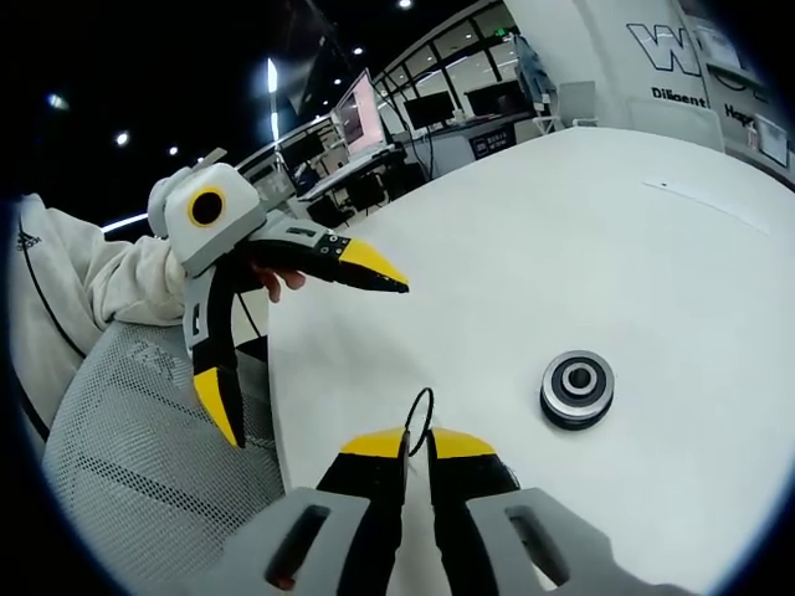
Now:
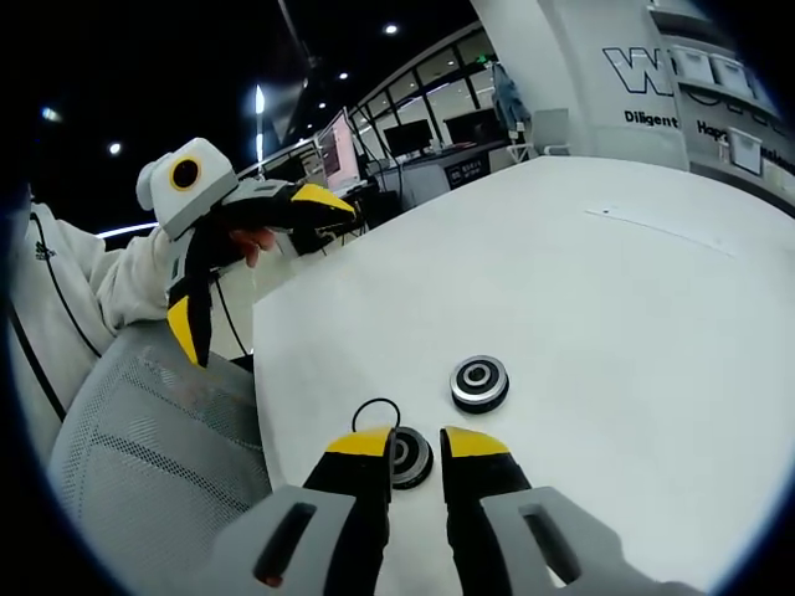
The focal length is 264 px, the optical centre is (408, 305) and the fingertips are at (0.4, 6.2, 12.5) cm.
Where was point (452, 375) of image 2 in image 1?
[545, 374]
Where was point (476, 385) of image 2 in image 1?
[578, 394]
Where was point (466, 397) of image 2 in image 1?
[566, 411]
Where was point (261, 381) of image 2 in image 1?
[274, 373]
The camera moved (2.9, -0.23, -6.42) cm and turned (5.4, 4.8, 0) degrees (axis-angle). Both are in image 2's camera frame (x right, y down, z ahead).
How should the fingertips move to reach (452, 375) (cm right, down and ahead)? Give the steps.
In image 1: (545, 374)
Lens distortion: too large to triangulate
Depth ~ 19.1 cm
Right of the camera ~ 3.3 cm
Down from the camera ~ 5.2 cm
Offset = (right, down, depth) - fingertips = (3.3, 5.2, 19.1) - (0.4, 6.2, 12.5) = (2.9, -1.0, 6.6) cm
If I closed now, would that point be between the fingertips? no
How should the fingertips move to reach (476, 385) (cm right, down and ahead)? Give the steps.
In image 1: (578, 394)
Lens distortion: too large to triangulate
Depth ~ 17.3 cm
Right of the camera ~ 4.7 cm
Down from the camera ~ 5.5 cm
Offset = (right, down, depth) - fingertips = (4.7, 5.5, 17.3) - (0.4, 6.2, 12.5) = (4.3, -0.7, 4.8) cm
If I closed now, would that point be between the fingertips? no
